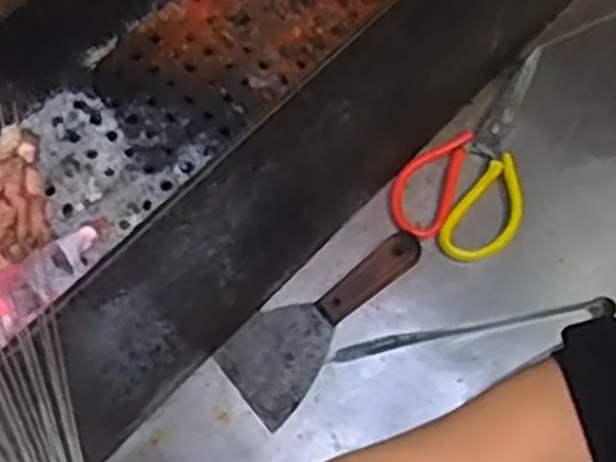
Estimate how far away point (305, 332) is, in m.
0.745
